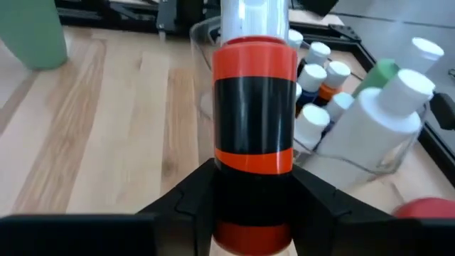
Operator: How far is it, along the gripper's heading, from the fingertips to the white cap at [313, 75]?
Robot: 7 inches.
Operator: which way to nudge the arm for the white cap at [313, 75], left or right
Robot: Right.
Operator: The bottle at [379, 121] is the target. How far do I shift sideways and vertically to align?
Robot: Right 4 inches; up 0 inches.
